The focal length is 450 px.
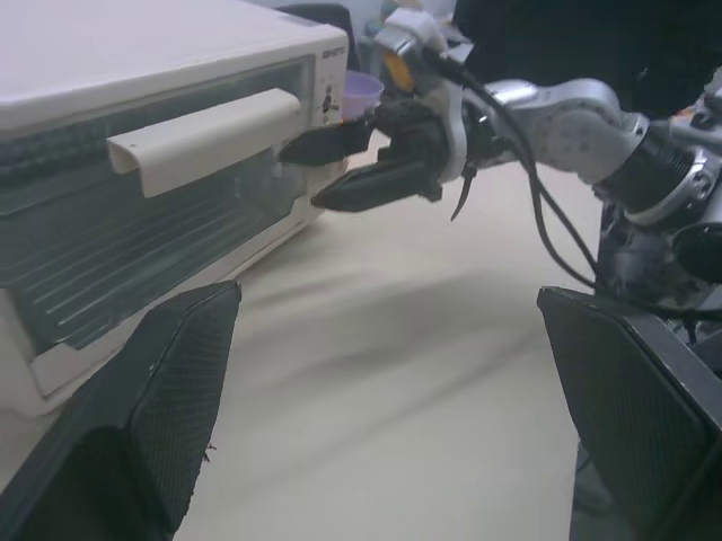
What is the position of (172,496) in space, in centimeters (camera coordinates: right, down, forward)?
(-2.8, 3.3, 6.5)

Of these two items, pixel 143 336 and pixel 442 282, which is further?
pixel 442 282

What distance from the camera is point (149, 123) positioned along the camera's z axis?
22.2 centimetres

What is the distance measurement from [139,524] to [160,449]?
0.035ft

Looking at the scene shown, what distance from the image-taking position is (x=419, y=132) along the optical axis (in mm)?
281

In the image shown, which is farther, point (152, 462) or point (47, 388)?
point (47, 388)

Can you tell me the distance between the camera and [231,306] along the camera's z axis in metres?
0.094

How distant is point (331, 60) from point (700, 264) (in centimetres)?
28.9

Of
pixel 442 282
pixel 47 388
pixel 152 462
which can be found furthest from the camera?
pixel 442 282

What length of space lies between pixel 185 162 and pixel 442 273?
25.3 cm

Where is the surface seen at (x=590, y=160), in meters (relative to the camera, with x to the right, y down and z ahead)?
(0.157, -0.077, 0.302)

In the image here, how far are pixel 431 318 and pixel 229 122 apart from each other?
0.696ft

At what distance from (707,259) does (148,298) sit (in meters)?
0.368

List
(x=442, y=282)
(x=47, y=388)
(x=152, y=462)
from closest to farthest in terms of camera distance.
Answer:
(x=152, y=462)
(x=47, y=388)
(x=442, y=282)

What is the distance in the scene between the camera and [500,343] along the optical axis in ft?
1.142

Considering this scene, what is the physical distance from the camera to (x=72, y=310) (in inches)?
9.53

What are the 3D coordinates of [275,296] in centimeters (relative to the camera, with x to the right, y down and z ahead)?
(-6.9, 2.0, 36.2)

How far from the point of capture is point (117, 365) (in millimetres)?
64

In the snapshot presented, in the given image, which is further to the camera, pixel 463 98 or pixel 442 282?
pixel 442 282

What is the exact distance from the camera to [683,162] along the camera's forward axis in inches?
11.55

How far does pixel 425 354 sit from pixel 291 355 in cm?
9.8

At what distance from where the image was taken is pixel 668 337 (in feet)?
0.224

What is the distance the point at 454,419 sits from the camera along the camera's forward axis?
11.40 inches
